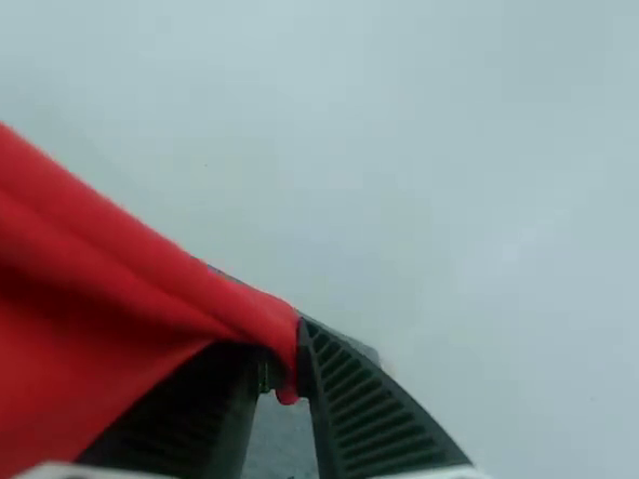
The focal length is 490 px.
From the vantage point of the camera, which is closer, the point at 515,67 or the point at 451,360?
the point at 515,67

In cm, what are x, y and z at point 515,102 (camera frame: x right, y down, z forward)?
(22.2, -15.6, 55.6)

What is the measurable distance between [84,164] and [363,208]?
345 millimetres

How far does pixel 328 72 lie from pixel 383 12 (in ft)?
0.271

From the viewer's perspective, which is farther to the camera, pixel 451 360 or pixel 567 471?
pixel 451 360

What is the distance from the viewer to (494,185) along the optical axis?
62.8cm

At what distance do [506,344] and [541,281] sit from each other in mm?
94

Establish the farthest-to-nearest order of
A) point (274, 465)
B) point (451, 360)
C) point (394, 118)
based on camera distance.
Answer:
point (451, 360) → point (394, 118) → point (274, 465)

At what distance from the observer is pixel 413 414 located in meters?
0.092

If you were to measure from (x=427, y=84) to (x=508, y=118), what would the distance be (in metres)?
0.109

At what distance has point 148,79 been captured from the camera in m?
0.534

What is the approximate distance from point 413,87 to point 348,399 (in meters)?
0.498

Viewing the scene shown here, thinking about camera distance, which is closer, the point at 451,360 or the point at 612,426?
the point at 612,426

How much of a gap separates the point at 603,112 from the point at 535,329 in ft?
0.894

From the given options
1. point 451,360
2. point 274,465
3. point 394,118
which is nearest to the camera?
point 274,465

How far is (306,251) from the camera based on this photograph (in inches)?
27.08

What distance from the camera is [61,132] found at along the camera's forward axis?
555 mm

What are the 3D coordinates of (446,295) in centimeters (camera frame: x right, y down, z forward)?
(19.2, 8.5, 73.7)

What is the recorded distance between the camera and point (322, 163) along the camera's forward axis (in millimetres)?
601

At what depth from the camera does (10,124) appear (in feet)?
1.777

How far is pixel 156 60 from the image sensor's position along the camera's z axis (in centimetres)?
52.4

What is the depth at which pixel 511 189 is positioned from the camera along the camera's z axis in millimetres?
632

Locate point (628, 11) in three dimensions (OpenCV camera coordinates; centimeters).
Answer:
(31.3, -23.1, 49.2)
